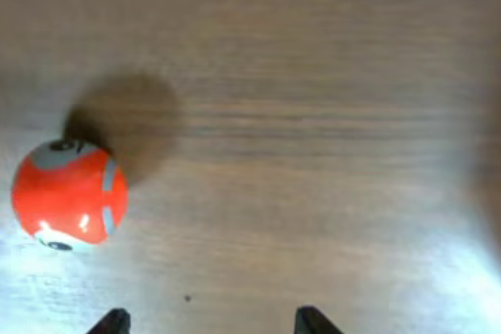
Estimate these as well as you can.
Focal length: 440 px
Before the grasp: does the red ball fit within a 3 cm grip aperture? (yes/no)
no
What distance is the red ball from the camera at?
The camera depth at the red ball is 21.6 cm.
